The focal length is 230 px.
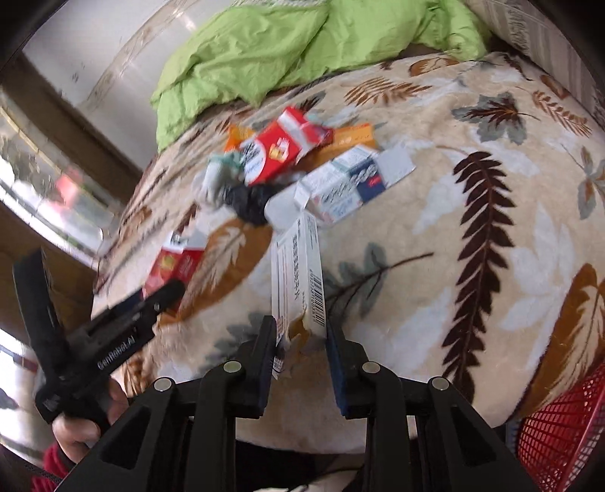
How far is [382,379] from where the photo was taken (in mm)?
70

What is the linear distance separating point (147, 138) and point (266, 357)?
50.63 inches

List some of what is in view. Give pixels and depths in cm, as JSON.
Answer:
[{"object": "orange flat box", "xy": [352, 136], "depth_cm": 22.7}]

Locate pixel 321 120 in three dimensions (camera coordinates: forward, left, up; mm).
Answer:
(316, -36, 220)

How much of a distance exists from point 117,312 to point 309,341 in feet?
0.670

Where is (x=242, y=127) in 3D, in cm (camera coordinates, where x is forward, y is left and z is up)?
(29.0, 8.2, 19.4)

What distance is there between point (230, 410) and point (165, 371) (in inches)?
8.46

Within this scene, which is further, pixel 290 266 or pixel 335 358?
pixel 290 266

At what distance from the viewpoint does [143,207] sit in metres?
0.491

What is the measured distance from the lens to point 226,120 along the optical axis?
0.505 m

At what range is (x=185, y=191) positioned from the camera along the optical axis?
0.394 m

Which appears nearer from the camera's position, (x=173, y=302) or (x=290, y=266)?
(x=290, y=266)

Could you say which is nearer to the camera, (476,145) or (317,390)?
(317,390)

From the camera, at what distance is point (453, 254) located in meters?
0.142

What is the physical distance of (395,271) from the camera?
159 mm

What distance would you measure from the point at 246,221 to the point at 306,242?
134 millimetres

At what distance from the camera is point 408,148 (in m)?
0.213

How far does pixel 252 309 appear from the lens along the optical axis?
0.197 m
